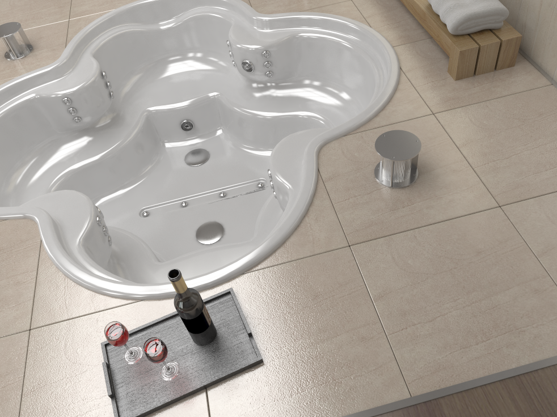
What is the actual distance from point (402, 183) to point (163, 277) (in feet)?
3.39

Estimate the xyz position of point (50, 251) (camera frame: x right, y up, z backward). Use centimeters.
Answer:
(-76, -14, -169)

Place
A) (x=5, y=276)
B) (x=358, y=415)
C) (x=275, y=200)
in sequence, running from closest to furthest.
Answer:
(x=358, y=415)
(x=5, y=276)
(x=275, y=200)

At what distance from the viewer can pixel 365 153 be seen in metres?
1.83

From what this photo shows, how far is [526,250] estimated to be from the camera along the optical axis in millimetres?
1477

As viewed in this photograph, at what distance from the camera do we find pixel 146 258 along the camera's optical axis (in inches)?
84.5

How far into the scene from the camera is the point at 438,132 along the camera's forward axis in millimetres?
1856

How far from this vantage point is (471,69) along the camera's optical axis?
202cm

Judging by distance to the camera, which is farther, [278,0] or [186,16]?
[186,16]

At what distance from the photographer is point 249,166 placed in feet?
9.17

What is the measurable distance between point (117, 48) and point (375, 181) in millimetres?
1844

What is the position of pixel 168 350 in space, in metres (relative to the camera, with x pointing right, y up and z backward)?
(-0.30, -0.40, -1.40)

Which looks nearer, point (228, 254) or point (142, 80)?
point (228, 254)

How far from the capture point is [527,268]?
144 cm

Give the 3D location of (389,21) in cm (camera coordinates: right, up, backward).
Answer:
(53, 90, -241)

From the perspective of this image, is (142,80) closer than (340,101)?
No

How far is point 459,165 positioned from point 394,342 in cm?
72

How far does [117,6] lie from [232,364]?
91.8 inches

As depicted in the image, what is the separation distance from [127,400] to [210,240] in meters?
1.21

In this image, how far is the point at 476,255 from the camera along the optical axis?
1486 mm

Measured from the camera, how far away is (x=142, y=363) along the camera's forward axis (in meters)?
1.39

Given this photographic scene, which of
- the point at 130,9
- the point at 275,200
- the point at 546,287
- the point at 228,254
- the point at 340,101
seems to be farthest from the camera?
the point at 130,9

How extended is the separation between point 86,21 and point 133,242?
1391 mm
